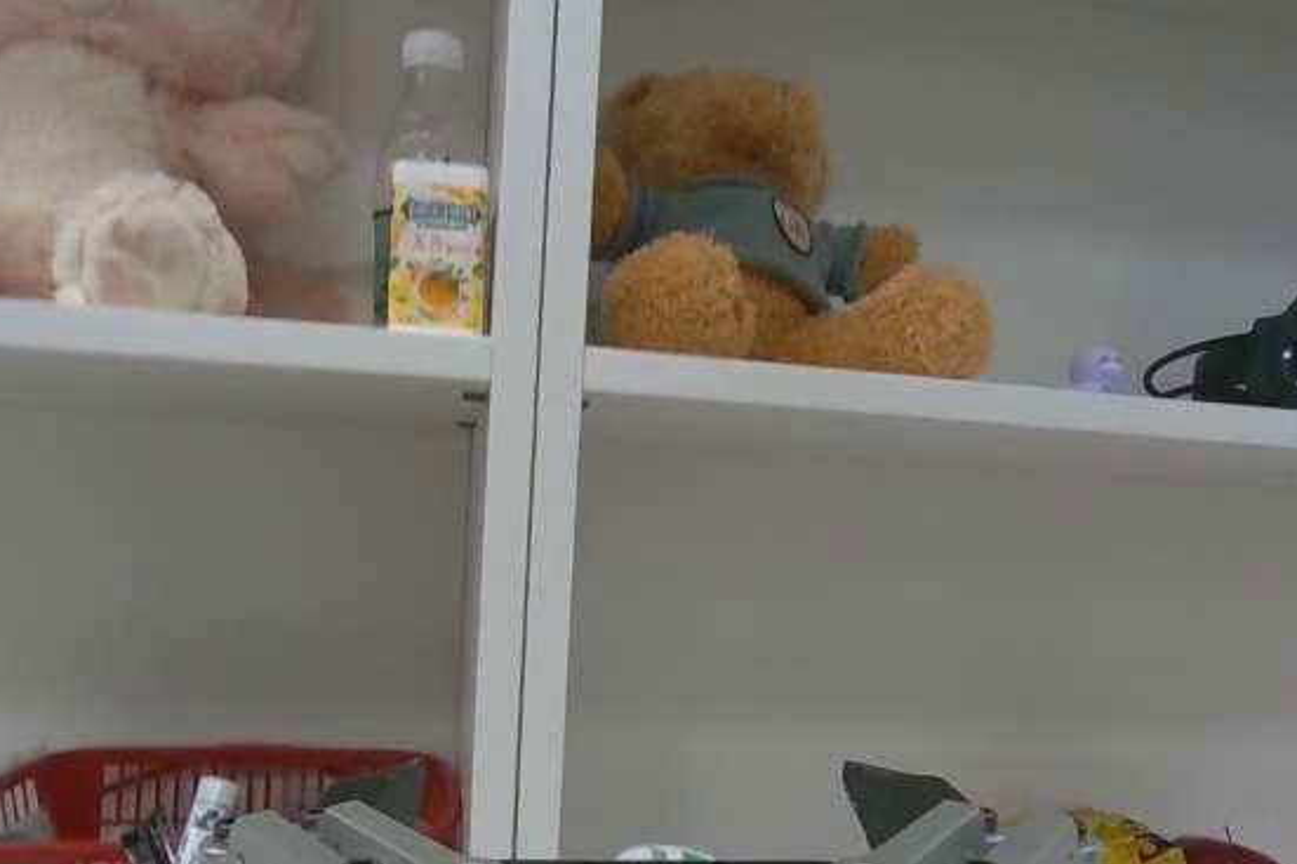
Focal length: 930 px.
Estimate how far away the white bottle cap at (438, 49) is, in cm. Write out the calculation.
Physical size ~ 3.0 cm
Edges: (403, 46), (462, 52)
Size in pixels = sqrt((462 - 403)**2 + (52 - 46)**2) = 59 px
Depth = focal length * physical size / size in pixels = 930 * 3.0 / 59 = 47.3 cm
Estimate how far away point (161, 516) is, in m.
0.576
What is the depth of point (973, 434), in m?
0.468
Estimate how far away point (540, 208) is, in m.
0.376
